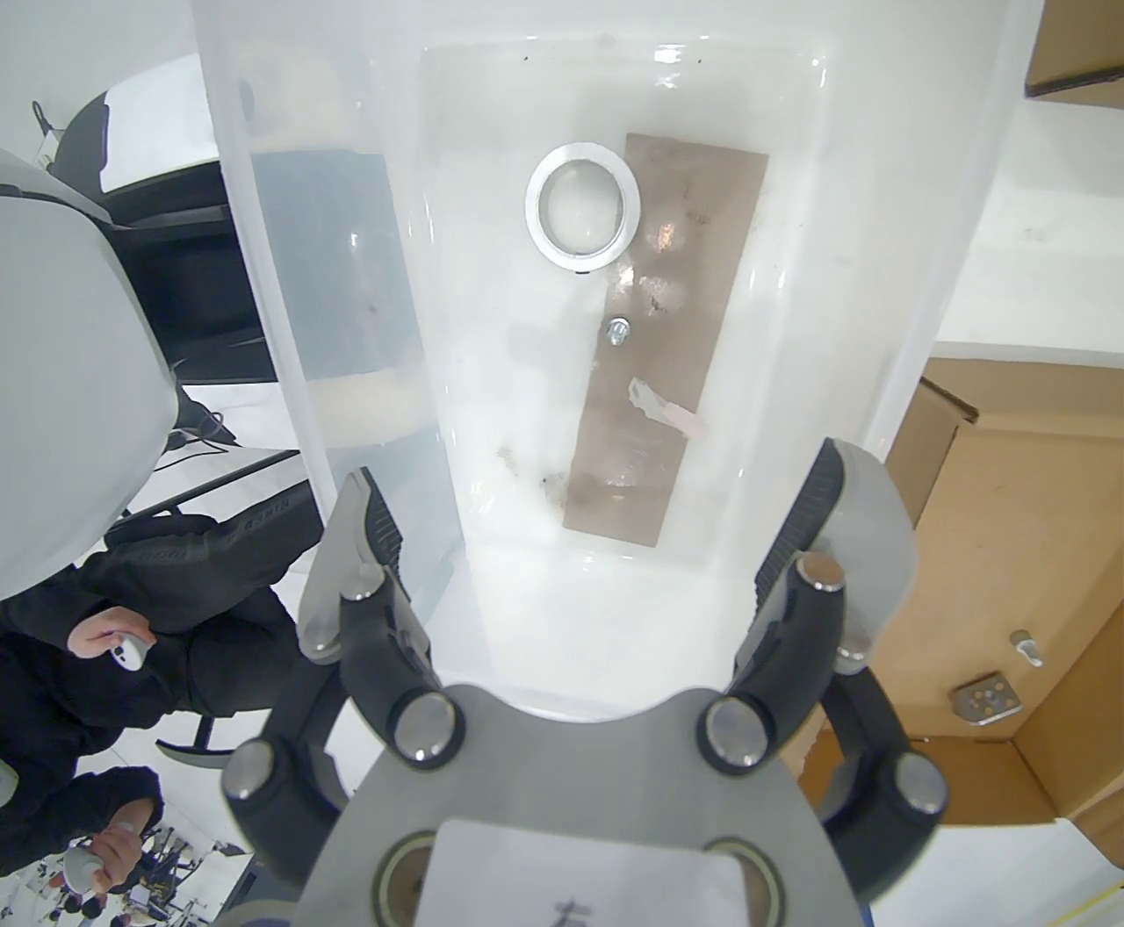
Q: Is it left or right that the bracket needs to move in order to be horizontally centred in the image?
(A) left
(B) right
A: A
Q: Where is the bracket relative to the bolt in the image, left or right?
(A) left
(B) right
A: B
Q: With respect to the image's vertical axis, is the bolt displaced down or up from the bracket?
(A) down
(B) up
A: B
Q: Find the brown card in the image. Is the bracket to the right or left of it?
(A) right
(B) left
A: A
Q: with the brown card as reference, is the bracket up or down in the image
(A) up
(B) down
A: B
